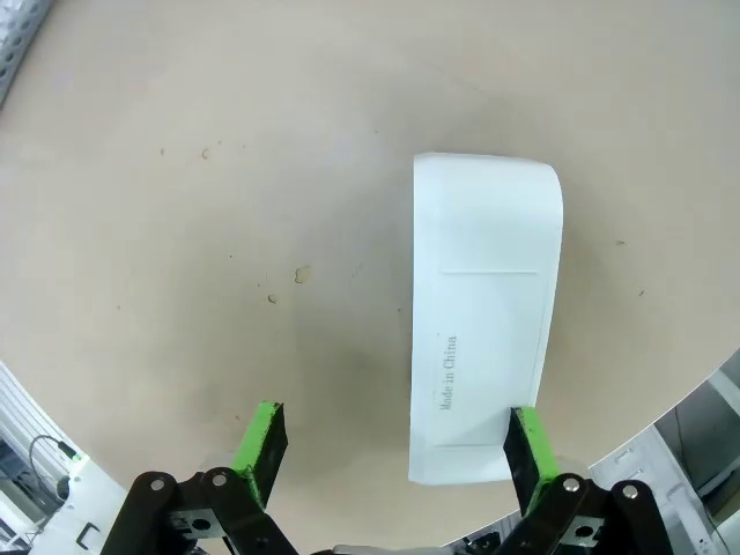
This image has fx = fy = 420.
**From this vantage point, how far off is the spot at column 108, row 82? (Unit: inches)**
7

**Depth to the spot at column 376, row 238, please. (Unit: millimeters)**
193

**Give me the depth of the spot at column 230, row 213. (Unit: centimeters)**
20

